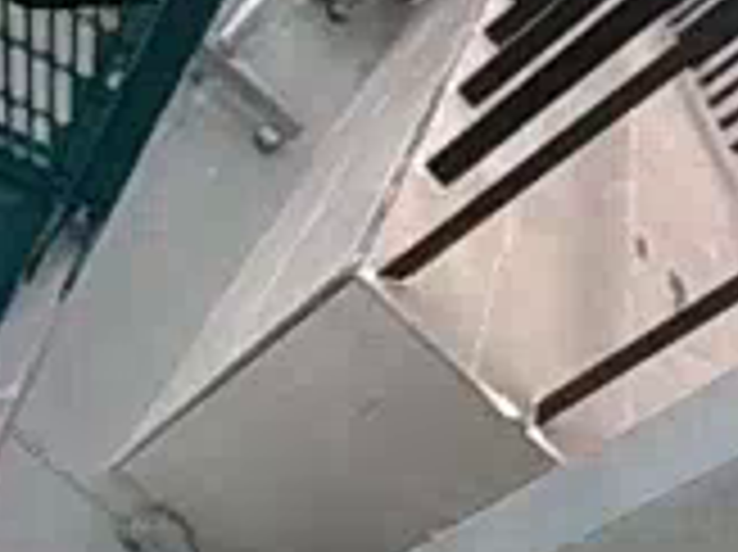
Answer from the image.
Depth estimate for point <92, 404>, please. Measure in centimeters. 163.1 cm
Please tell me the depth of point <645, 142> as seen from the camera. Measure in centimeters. 250.7 cm
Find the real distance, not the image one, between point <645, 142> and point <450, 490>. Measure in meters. 1.487 m
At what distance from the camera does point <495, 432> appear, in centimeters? 124.6 cm
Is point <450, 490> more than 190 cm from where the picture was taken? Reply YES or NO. NO
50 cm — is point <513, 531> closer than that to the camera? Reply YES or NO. YES
